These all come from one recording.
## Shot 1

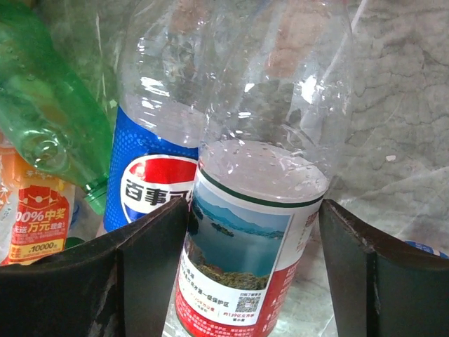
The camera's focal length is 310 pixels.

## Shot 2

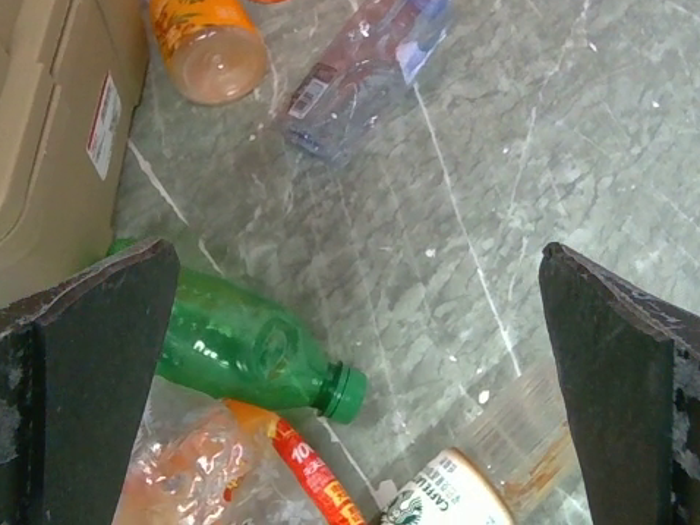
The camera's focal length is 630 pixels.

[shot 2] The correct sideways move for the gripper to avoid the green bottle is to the right.
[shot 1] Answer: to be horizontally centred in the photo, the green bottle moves right.
